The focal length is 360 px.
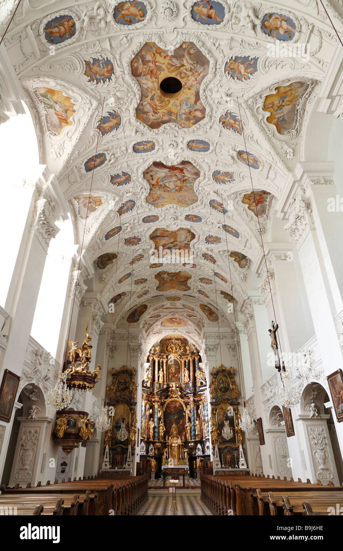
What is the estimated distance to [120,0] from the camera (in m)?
7.68

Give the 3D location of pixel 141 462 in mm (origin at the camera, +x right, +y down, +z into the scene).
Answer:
(-1935, 12087, 23359)

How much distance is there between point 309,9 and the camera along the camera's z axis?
23.8ft

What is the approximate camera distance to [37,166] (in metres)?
9.52

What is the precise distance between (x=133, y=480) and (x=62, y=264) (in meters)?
7.50

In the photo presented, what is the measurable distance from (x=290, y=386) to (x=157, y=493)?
42.0ft

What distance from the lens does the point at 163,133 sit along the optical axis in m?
11.0

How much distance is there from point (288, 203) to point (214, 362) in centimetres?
1384

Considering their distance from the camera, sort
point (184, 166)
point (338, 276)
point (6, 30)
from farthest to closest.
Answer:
point (184, 166), point (338, 276), point (6, 30)

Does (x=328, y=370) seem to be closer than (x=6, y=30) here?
No

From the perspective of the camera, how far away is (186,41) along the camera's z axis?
8.55 meters

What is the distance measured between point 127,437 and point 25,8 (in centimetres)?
1896

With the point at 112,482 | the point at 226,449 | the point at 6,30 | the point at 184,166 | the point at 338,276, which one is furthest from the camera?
the point at 226,449

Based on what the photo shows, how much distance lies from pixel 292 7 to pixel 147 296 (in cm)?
1654

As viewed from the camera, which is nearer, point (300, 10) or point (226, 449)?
point (300, 10)

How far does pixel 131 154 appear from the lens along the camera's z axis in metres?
11.6

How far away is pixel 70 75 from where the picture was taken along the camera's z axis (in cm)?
873

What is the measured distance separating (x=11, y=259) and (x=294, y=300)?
876cm

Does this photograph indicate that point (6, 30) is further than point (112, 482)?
No

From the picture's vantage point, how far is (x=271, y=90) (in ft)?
29.7

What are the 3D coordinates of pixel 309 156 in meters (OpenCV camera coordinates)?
(3.65, -3.14, 9.53)

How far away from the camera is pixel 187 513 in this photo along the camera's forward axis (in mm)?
10664

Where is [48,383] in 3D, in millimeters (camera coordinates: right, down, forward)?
(-3636, 3180, 10672)
